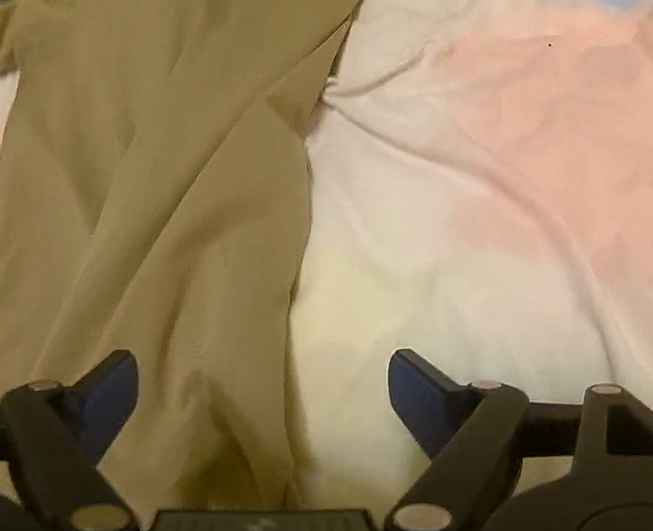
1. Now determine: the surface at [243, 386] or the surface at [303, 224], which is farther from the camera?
the surface at [303, 224]
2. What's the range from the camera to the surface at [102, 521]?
about 5.5cm
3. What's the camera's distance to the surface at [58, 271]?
about 30.0cm
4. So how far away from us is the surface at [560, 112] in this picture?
about 26.2cm
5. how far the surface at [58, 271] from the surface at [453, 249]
about 22.4cm
